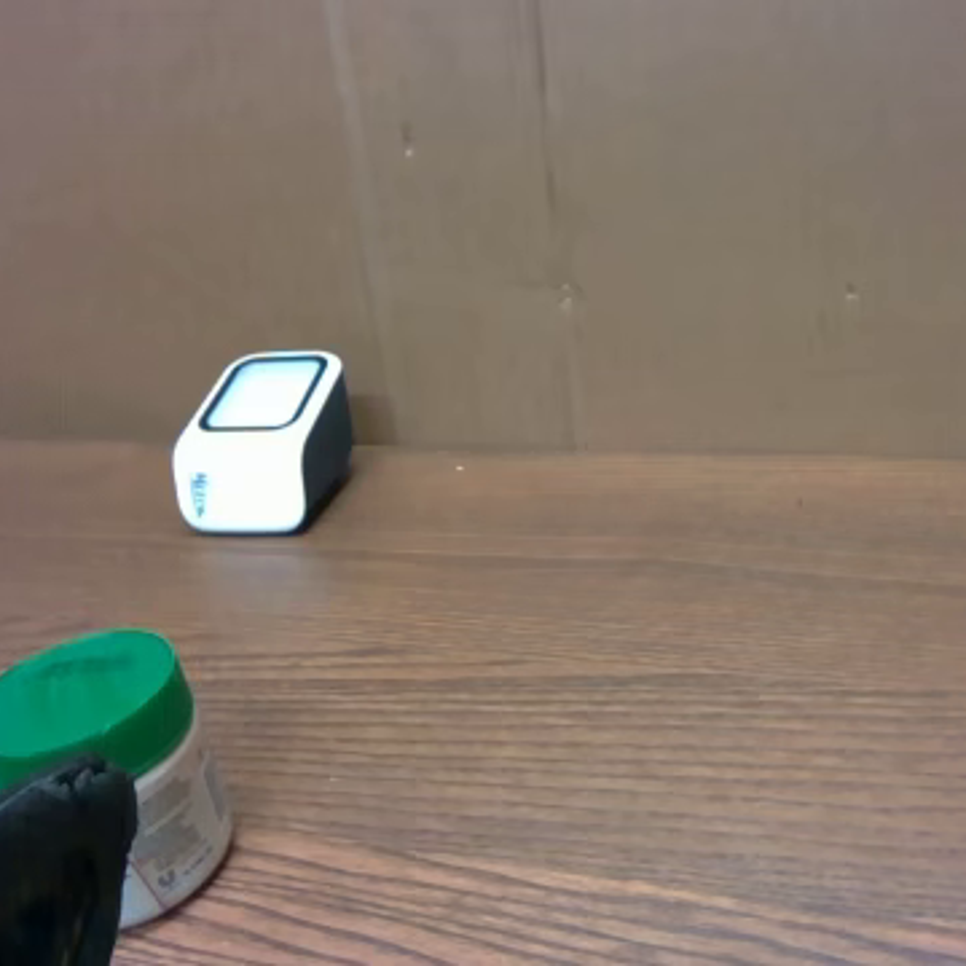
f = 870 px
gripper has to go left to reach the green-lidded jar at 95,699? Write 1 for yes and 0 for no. 1
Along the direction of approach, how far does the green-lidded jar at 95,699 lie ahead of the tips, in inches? 6.2 inches
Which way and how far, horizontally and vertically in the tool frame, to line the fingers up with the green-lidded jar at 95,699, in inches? left 6.3 inches, down 4.5 inches
